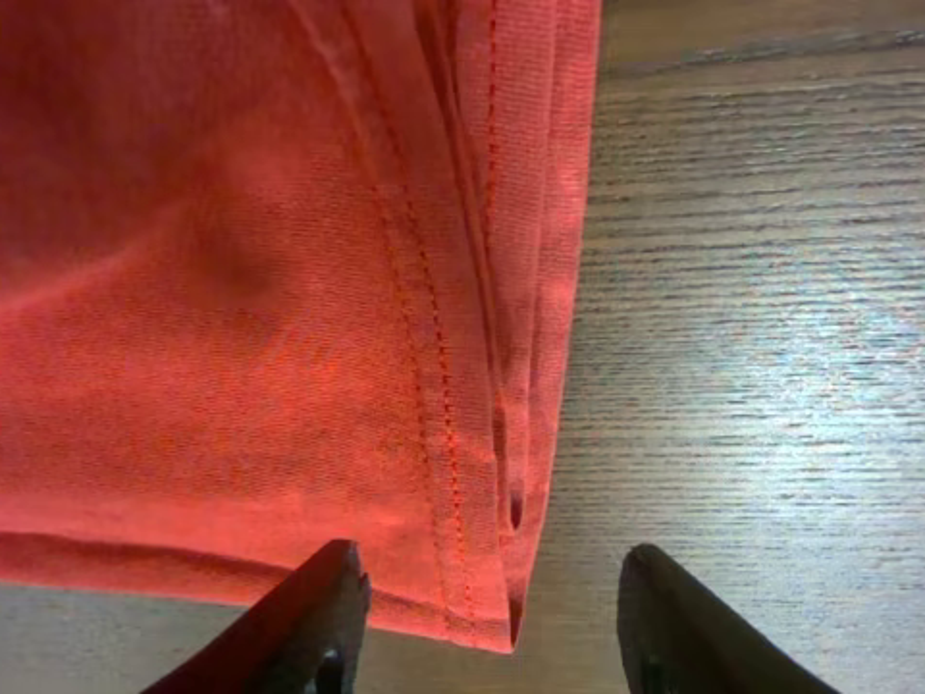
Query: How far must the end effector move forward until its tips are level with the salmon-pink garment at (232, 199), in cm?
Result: 3.2 cm.
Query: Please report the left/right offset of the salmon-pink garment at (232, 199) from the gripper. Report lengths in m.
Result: 0.043 m left to line up with the salmon-pink garment at (232, 199).
